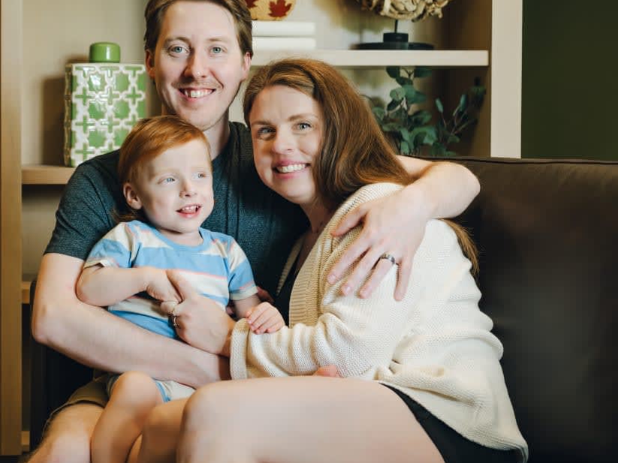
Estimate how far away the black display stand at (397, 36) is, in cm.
284.8
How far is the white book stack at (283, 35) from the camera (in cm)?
273.8
